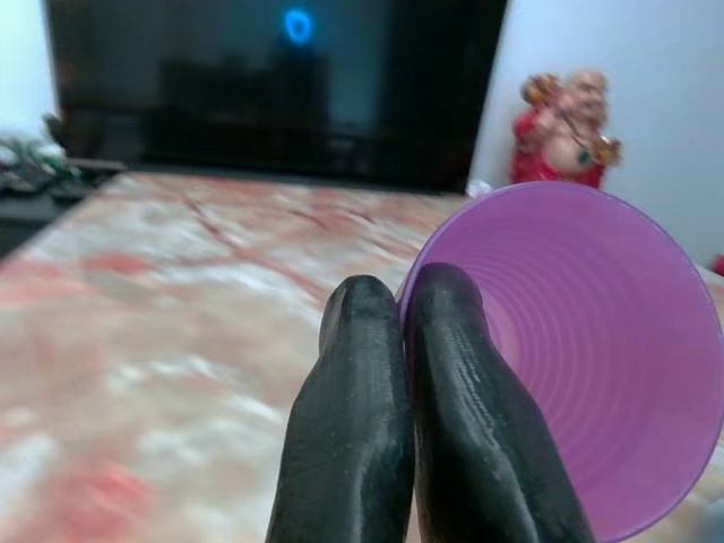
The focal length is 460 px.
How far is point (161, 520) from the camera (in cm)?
21.4
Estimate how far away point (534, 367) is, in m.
0.145
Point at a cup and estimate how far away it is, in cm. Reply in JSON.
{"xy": [588, 351], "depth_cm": 13.1}
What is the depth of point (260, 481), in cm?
24.1
